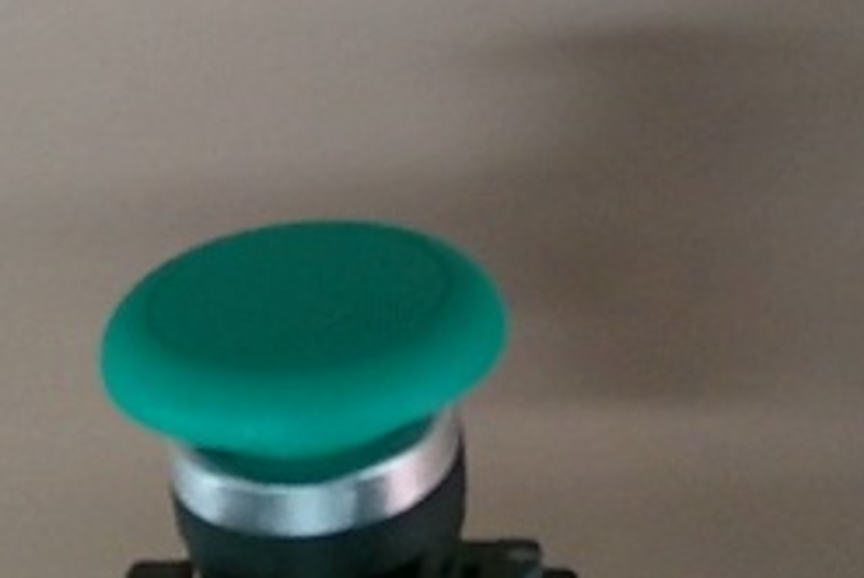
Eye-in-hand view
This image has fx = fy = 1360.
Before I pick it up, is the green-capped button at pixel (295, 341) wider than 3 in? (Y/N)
N.
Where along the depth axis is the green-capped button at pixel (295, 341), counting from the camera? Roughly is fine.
Approximately 13 cm.
